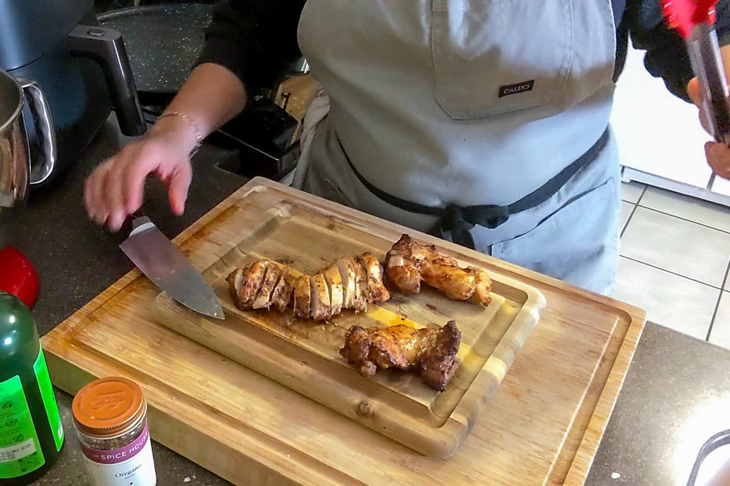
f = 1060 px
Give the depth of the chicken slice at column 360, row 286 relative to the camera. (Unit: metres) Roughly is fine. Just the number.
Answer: 1.04
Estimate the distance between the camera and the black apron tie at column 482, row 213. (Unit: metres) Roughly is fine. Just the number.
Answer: 1.15
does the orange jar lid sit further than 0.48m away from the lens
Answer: Yes
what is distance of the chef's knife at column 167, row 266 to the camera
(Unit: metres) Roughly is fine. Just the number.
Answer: 1.07
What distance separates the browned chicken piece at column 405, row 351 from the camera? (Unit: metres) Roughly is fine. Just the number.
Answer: 0.97
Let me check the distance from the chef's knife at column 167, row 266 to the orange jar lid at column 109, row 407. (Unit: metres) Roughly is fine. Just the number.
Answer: 0.27
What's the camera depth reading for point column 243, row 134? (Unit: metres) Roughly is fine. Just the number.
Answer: 1.34
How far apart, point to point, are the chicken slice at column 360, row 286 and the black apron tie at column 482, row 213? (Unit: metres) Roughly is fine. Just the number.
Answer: 0.18
